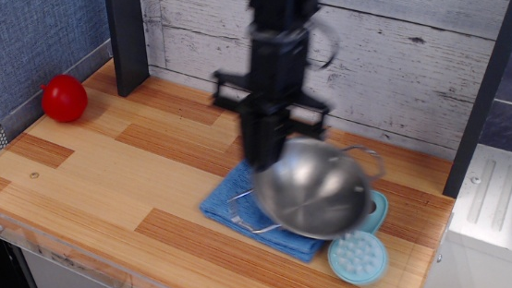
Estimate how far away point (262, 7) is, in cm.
39.1
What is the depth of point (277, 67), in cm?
40.5
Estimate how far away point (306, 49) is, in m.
0.426
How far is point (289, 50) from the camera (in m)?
0.405
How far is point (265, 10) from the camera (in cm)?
39.1
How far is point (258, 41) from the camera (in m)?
0.395
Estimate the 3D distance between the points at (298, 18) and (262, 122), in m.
0.084
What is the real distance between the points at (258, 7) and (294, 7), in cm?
2.5
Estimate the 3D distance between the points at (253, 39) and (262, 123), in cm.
7.1
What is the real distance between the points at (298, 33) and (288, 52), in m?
0.014
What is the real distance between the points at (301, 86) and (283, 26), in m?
0.060
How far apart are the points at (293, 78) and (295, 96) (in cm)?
1.6
